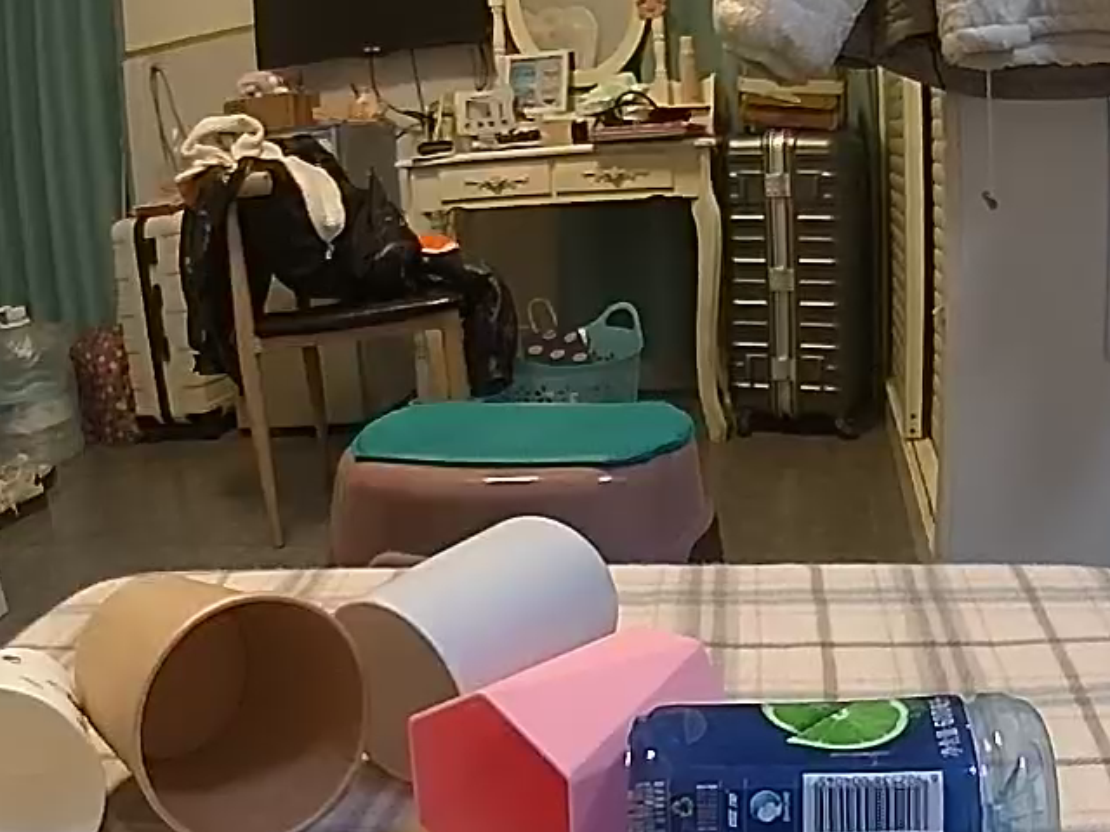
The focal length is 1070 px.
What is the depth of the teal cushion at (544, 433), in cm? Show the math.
True size ≈ 31.1 cm
Endpoints: (356, 435), (692, 432)
Apparent size = √((692 − 356)² + (435 − 432)²) = 336 px
Distance = focal length × true size / apparent size = 1070 × 31.1 / 336 = 99.0 cm
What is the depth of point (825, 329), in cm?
240.1
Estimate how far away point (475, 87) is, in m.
2.670
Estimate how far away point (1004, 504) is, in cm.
130.0
